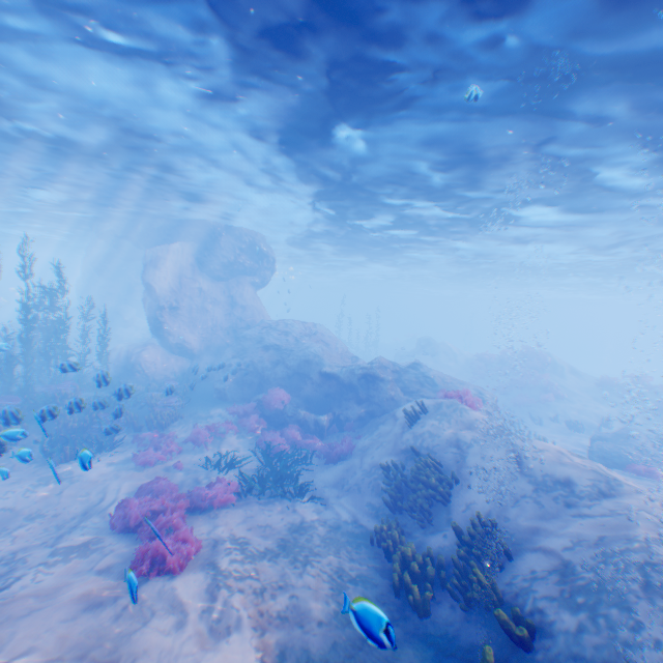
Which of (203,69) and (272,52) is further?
(203,69)

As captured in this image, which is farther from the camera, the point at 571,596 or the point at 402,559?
the point at 402,559

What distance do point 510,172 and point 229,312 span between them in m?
20.1

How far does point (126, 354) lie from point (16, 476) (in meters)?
11.0

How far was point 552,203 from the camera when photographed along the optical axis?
16719 millimetres

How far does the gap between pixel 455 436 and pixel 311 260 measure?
33.8m

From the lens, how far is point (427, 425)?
39.7ft

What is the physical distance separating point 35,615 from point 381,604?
227 inches

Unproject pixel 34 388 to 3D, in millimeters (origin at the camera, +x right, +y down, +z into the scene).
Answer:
(-14535, 2816, 16234)

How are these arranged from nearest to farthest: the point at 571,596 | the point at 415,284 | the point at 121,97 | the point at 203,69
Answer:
the point at 571,596 → the point at 203,69 → the point at 121,97 → the point at 415,284

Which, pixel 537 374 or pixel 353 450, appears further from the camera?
pixel 537 374

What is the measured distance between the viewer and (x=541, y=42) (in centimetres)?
739

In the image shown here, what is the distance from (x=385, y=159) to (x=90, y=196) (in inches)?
785

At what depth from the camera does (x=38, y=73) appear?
978 cm

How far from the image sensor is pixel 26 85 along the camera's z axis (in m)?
10.4

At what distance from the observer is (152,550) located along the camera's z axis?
22.2ft

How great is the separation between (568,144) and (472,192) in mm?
4921

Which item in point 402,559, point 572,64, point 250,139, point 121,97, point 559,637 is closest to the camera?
point 559,637

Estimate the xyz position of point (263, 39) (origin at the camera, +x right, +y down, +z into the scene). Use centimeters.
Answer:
(-162, -697, 792)

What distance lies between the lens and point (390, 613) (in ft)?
20.7

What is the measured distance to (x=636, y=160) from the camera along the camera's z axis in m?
12.0

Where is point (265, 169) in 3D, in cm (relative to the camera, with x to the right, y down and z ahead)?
(-304, -750, 1534)

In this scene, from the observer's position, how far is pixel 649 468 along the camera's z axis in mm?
12562
